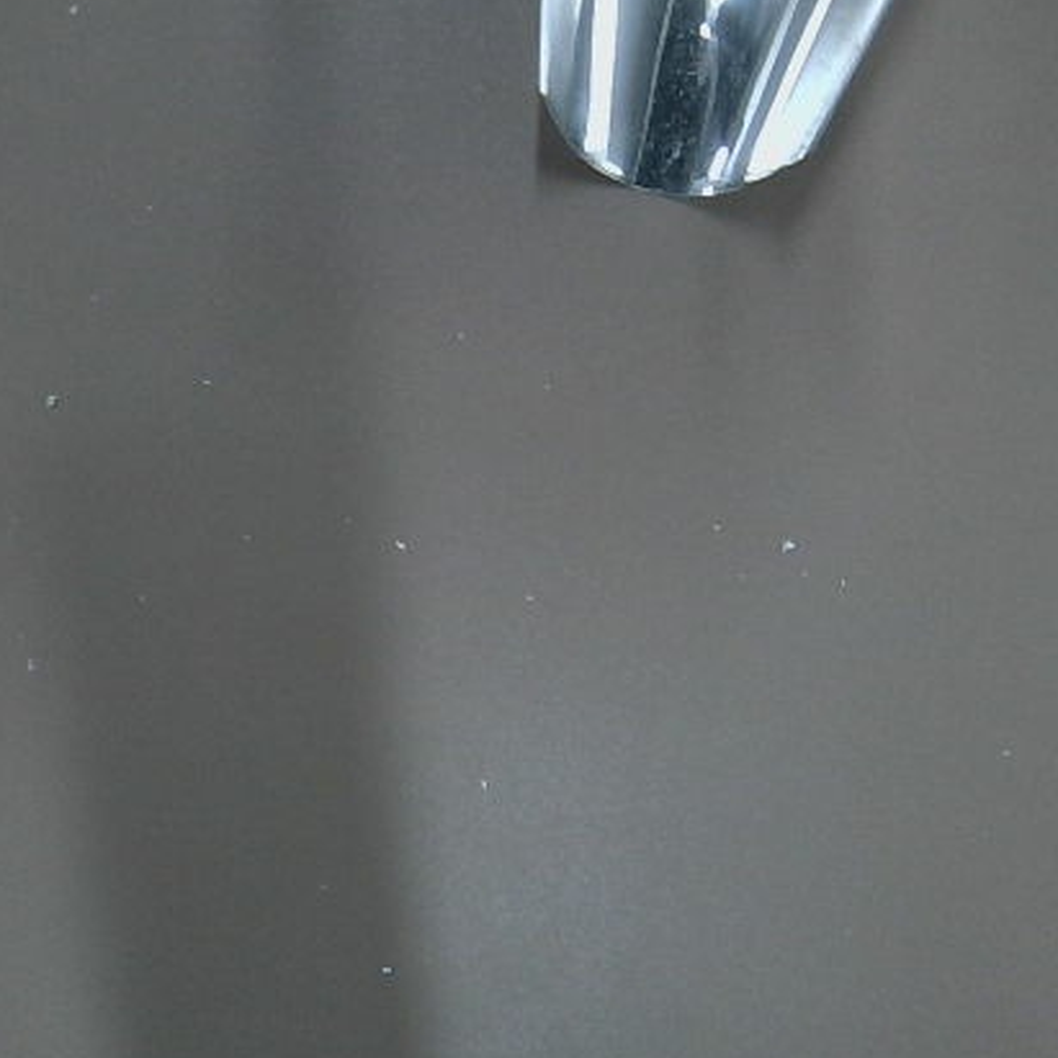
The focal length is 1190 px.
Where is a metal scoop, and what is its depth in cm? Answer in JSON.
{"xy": [737, 27], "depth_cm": 28.8}
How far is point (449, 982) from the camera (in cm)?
33.3
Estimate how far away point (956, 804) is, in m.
0.321
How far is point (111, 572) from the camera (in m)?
0.329
